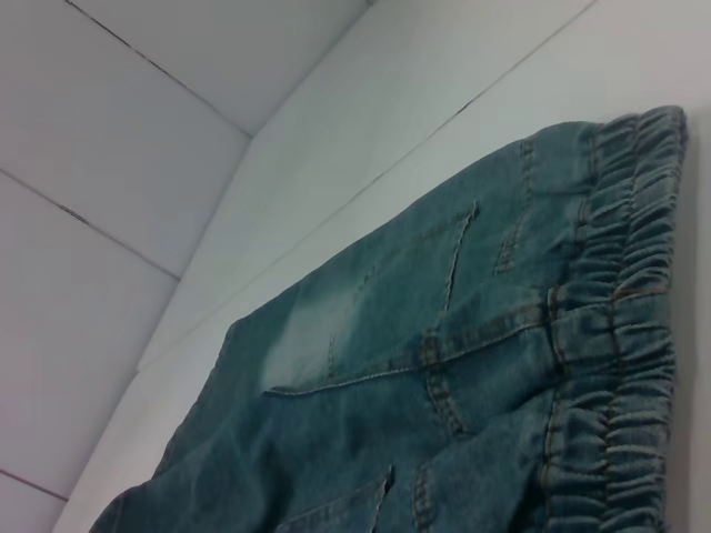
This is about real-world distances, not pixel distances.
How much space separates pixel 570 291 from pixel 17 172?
1004mm

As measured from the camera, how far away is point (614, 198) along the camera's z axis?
30.6 cm

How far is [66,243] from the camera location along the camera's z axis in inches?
41.83

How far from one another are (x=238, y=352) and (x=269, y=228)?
0.811 feet

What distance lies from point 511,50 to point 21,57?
3.021 ft

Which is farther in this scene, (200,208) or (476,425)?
(200,208)

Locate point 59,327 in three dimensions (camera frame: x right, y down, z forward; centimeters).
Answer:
(-45.1, 8.9, 101.1)

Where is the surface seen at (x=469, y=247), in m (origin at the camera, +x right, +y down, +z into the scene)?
(0.062, -0.012, 0.390)

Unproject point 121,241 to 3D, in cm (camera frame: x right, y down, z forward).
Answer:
(-40.0, -4.3, 112.3)

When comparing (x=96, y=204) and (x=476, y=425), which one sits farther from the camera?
(x=96, y=204)

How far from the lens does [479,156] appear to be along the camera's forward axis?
18.86 inches

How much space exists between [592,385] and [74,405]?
0.90 metres

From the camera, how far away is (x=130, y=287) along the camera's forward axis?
110.4 centimetres

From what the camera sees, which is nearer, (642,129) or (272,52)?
(642,129)

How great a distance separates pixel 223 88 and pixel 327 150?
0.55m

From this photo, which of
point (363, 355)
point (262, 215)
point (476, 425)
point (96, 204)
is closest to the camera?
point (476, 425)

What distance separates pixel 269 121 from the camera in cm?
134.5

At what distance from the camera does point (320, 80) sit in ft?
3.78

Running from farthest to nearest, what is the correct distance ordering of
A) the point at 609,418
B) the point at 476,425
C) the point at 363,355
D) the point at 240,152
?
1. the point at 240,152
2. the point at 363,355
3. the point at 476,425
4. the point at 609,418

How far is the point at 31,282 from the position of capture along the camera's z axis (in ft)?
3.31

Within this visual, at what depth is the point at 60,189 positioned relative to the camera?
1.09 metres

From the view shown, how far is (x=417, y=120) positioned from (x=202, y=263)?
1.883 feet

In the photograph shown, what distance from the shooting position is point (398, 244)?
18.85 inches
